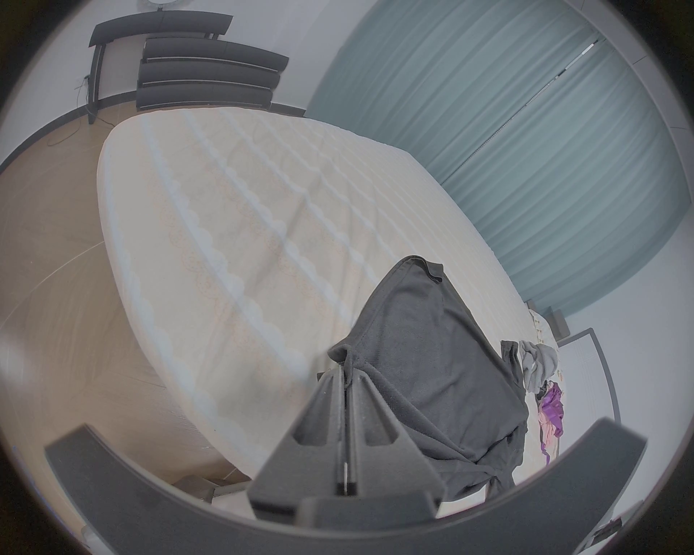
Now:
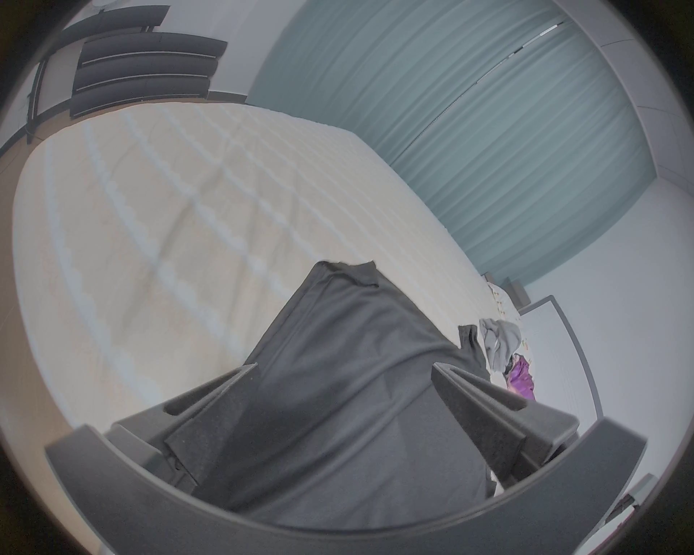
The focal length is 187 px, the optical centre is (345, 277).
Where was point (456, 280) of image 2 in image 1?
[500, 300]
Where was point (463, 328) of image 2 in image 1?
[505, 343]
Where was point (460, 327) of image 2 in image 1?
[502, 342]
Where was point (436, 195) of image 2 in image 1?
[484, 218]
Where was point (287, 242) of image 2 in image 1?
[375, 243]
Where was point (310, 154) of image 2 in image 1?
[380, 172]
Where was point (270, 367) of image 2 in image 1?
[370, 333]
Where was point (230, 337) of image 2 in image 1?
[340, 306]
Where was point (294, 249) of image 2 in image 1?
[380, 249]
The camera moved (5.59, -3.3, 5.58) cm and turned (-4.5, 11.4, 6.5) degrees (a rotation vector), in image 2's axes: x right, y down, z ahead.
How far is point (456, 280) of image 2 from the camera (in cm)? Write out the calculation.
Same point in image 1: (500, 300)
Lens distortion: too large to triangulate
Estimated depth ≈ 65.6 cm
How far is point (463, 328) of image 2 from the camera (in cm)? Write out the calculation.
Same point in image 1: (505, 343)
Lens distortion: too large to triangulate
Estimated depth ≈ 44.1 cm
